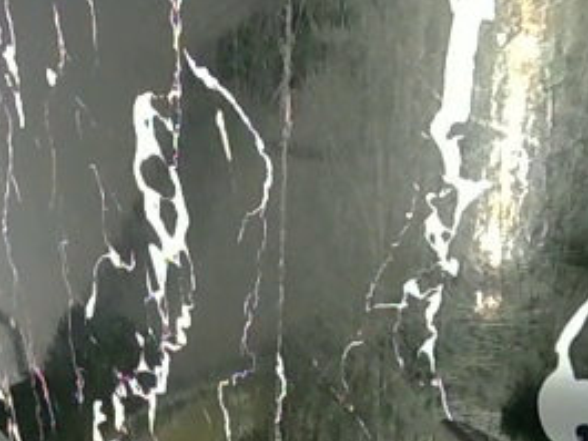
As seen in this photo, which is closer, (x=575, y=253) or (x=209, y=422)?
(x=575, y=253)

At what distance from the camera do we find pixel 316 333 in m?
0.186

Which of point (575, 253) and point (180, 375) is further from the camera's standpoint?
point (180, 375)

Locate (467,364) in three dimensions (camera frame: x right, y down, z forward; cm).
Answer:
(3.0, 2.5, 15.3)

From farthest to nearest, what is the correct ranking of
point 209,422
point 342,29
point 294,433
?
1. point 209,422
2. point 294,433
3. point 342,29

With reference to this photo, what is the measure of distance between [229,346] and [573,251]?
0.106 m

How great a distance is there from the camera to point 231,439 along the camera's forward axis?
0.744ft

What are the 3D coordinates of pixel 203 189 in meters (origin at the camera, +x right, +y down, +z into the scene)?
(-0.022, -0.007, 0.209)

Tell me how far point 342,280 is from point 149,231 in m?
0.079

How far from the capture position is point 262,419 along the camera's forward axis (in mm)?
212

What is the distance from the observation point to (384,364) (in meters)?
0.170

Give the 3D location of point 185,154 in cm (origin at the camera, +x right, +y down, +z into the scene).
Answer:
(-2.7, -1.6, 21.2)

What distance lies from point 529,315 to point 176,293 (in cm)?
11.5

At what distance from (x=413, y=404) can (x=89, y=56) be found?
13.4 centimetres

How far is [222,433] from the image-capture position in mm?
230

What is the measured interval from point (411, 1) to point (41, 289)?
0.212 m

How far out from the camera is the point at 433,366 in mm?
160

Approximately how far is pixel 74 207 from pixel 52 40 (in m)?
0.051

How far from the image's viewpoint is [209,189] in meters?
0.206

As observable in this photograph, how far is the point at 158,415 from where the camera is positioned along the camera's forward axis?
260mm

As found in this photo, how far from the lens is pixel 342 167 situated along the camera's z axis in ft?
0.549

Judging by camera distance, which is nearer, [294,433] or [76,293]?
[294,433]

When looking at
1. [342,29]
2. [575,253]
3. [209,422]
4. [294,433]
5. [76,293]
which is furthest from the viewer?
[76,293]
